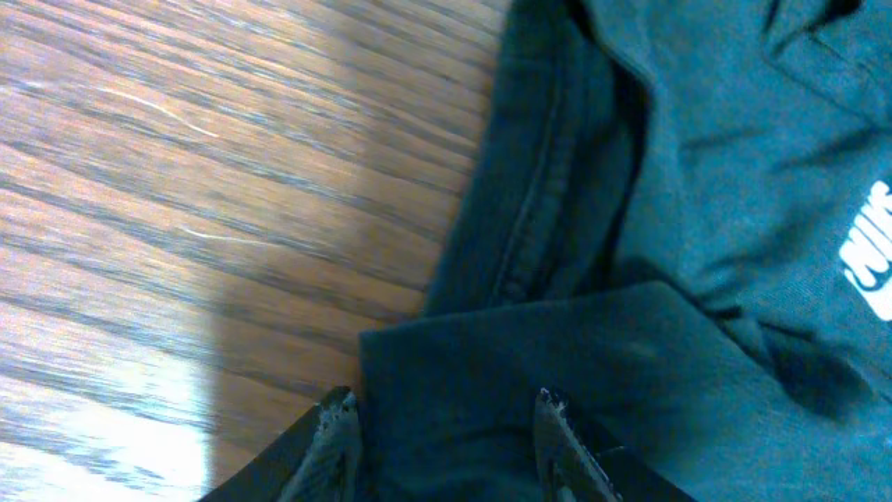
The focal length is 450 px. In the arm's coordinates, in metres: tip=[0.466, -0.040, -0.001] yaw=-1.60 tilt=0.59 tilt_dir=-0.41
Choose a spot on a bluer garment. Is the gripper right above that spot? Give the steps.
Bluer garment: pixel (661, 287)
Spot straight below the gripper: (443, 410)
Gap right in the picture ≈ 0.049 m
Gap up in the picture ≈ 0.026 m
Picture right, in the arm's axes = (cos(yaw), sin(yaw)) = (cos(-1.60), sin(-1.60)) = (-0.029, -1.000)
Picture up, in the arm's axes = (-sin(yaw), cos(yaw)) = (1.000, -0.029)
Move = gap right · picture right + gap up · picture up = 0.049 · (-0.029, -1.000) + 0.026 · (1.000, -0.029) = (0.025, -0.050) m
Goal = tip + move = (0.466, -0.040) + (0.025, -0.050) = (0.491, -0.090) m
Length of the move = √(0.025² + (-0.050)²) = 0.056 m
Lined up (within 0.02 m)? 0.056 ≥ 0.02, so no
